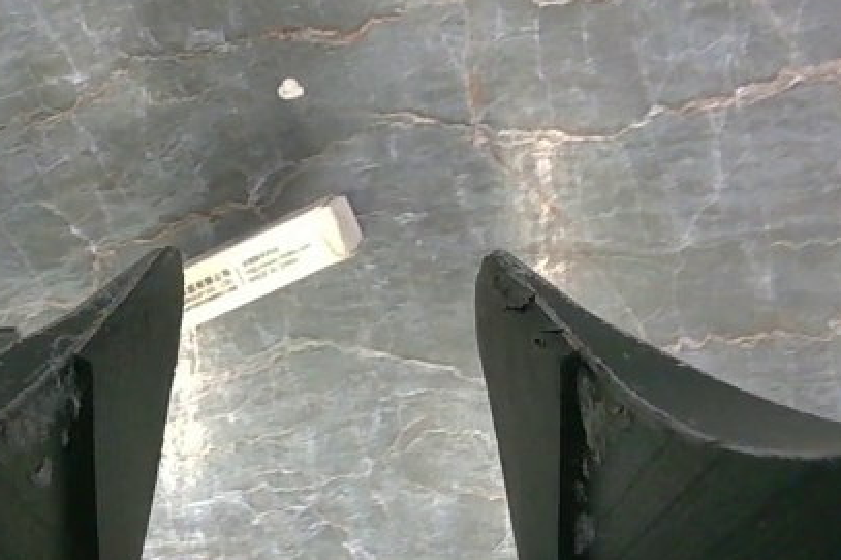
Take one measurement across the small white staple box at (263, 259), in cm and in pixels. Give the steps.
True span ~ 1.5 cm
Endpoints: (253, 236), (277, 289)
Span in pixels = sqrt((277 - 253)**2 + (289 - 236)**2) = 58 px
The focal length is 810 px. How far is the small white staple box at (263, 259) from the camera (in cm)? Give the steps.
Distance from the camera = focal length * true span / span in pixels = 810 * 1.5 / 58 = 20.9 cm
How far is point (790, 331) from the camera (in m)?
0.230
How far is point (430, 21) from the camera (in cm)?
23.4
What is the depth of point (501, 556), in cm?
24.5
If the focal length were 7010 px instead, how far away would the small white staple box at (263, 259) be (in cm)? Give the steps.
Distance from the camera = focal length * true span / span in pixels = 7010 * 1.5 / 58 = 181.3 cm
